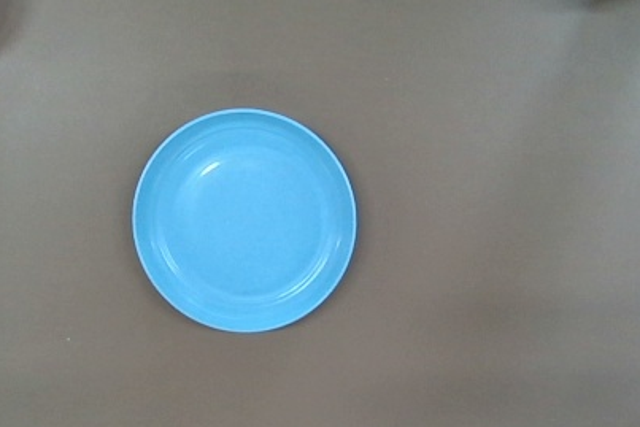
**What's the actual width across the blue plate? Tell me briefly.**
Close to 202 mm.

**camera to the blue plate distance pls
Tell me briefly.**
567 mm from the camera.

